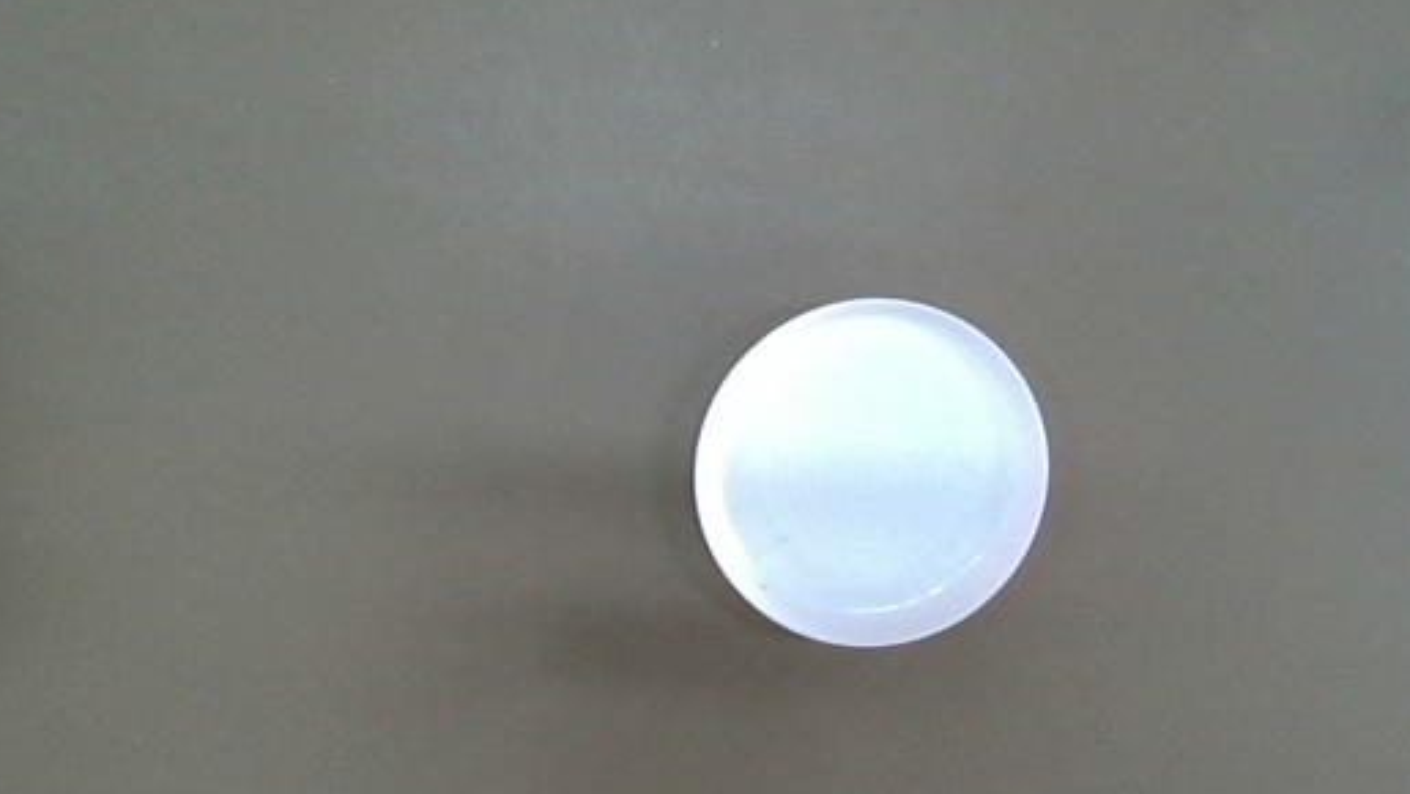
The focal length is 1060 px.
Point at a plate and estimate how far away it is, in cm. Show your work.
Pixel: (874, 439)
Edges: (696, 472), (1047, 472)
Size in the image = 1047 - 696 = 351 px
Physical size: about 18.5 cm
Depth = focal length * physical size / size in the image = 1060 * 18.5 / 351 = 55.9 cm
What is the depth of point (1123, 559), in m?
0.58
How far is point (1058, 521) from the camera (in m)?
0.58
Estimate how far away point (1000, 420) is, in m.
0.56
